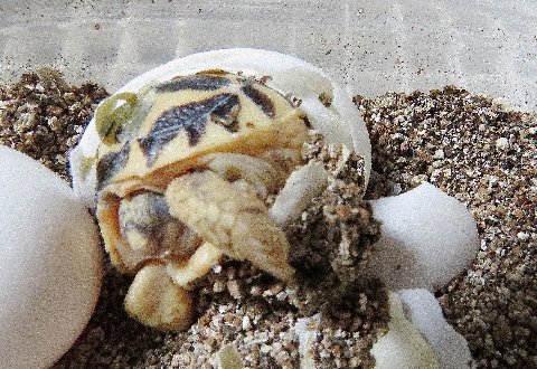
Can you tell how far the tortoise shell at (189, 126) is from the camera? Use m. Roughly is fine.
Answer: That's 0.13 metres.
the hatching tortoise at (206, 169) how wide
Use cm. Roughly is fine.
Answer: Just about 3 centimetres.
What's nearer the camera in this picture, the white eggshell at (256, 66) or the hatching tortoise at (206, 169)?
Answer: Looks like the hatching tortoise.
